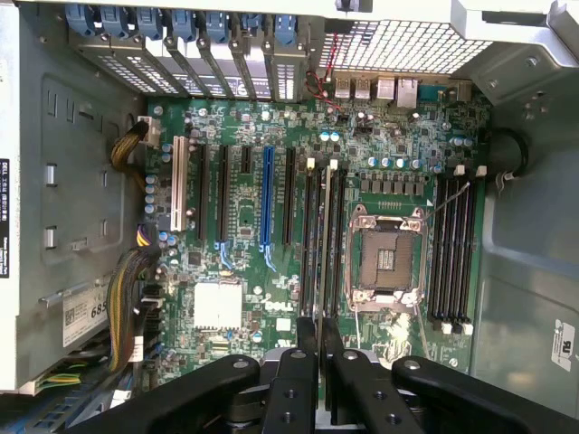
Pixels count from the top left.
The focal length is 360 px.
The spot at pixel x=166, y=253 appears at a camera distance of 13.3 inches.
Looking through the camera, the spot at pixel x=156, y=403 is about 3.2 inches away.
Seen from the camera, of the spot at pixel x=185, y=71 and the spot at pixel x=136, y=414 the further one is the spot at pixel x=185, y=71.
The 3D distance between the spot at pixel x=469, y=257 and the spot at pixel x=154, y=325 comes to 12.0 inches.
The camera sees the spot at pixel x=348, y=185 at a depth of 13.2 inches.
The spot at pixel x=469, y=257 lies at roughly 13.2 inches from the camera.
